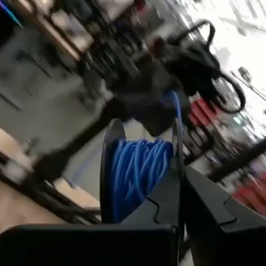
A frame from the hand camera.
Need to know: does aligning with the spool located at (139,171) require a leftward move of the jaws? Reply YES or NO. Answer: YES
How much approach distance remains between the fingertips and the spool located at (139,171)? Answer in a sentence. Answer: Along where the gripper points, the separation between its tips and the spool located at (139,171) is 0.5 cm.
